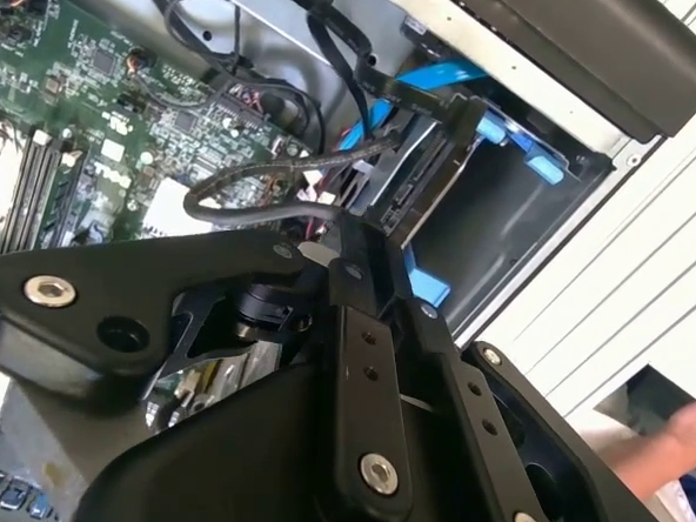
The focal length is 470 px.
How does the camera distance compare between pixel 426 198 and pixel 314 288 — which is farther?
pixel 426 198

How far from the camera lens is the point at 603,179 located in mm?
182

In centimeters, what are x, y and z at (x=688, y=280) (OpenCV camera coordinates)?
(29.5, 1.7, 39.9)

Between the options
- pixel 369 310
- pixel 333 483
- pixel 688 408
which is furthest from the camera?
pixel 688 408

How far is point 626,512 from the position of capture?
84 mm

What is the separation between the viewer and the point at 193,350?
0.331ft

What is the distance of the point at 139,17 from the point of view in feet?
0.97

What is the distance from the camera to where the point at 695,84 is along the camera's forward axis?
0.16 metres

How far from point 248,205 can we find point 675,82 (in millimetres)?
263

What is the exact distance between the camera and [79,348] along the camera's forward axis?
6.3cm

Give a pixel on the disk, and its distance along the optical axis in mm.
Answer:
[429, 151], 197 mm

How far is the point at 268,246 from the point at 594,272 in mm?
364

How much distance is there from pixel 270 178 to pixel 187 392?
21.2 cm

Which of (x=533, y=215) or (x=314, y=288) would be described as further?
(x=533, y=215)

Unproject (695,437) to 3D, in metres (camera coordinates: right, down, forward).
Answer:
(0.477, 0.243, 0.632)

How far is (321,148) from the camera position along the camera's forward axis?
0.33m

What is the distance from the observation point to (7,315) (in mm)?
62

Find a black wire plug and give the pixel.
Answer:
(372, 87)

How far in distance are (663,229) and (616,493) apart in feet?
1.17
